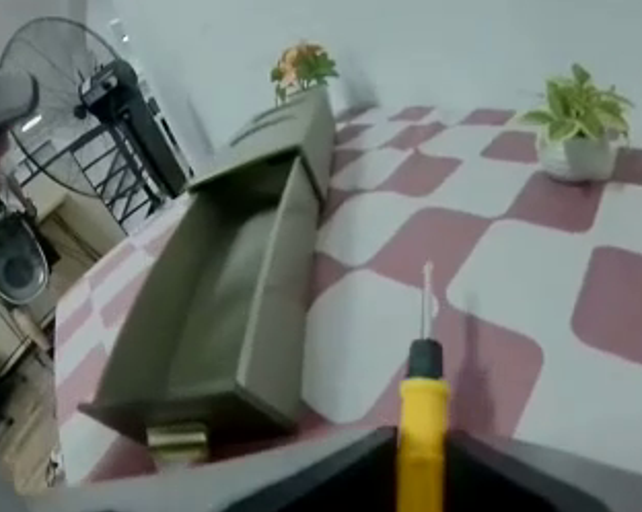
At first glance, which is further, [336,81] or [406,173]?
[336,81]

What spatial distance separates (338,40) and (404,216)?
44.2 centimetres

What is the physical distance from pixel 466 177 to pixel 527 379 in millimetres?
199

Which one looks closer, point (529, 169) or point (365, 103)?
point (529, 169)

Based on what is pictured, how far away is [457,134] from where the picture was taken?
333 mm

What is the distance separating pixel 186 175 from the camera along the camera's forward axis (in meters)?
2.69

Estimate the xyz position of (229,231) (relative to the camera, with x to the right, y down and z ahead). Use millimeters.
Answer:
(-90, -24, 323)

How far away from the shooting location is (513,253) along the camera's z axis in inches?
6.74

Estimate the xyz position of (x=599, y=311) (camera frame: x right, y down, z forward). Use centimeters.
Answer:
(14.2, 2.8, 11.6)

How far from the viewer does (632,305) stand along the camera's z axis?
10.7 cm

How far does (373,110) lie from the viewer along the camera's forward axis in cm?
51.9

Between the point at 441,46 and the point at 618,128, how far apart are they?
308 millimetres

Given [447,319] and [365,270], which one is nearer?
[447,319]

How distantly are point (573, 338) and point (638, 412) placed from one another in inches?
1.93

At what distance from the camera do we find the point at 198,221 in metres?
0.30

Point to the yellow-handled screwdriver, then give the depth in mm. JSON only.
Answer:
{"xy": [418, 506], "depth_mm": 83}

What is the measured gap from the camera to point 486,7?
0.29 meters

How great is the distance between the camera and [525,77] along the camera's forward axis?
30.4 cm
